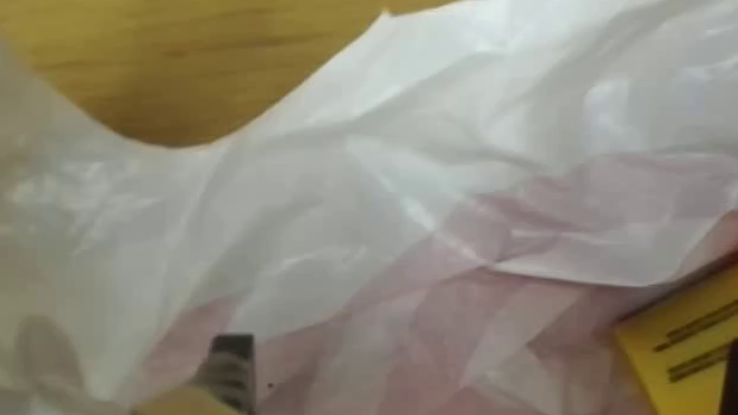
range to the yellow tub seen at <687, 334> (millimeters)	262
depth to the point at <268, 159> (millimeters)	235
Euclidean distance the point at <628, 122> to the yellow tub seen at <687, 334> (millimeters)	69
